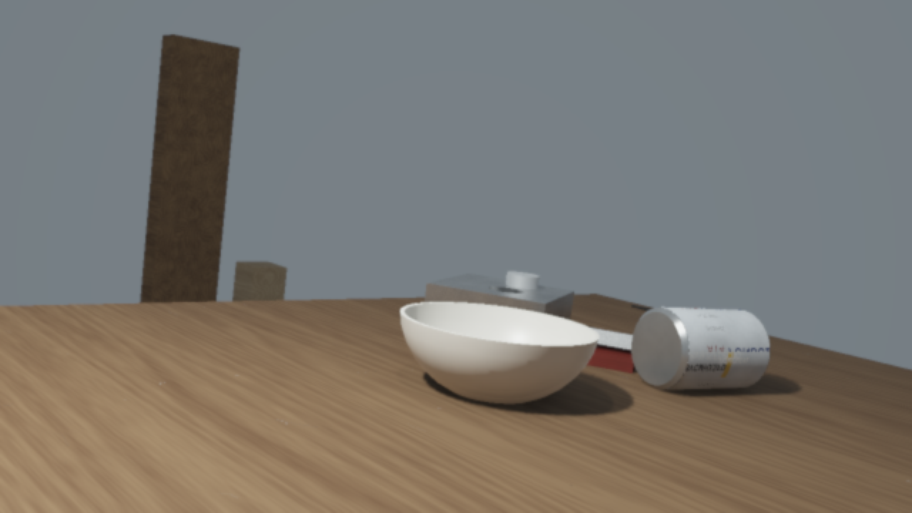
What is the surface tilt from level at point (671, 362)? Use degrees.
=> 89
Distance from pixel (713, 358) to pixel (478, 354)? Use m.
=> 0.25
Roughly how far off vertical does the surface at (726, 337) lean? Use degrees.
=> 31
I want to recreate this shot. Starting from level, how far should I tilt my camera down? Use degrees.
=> 6
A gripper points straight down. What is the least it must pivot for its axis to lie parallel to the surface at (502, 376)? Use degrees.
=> 33
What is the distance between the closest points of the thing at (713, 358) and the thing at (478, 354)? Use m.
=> 0.09
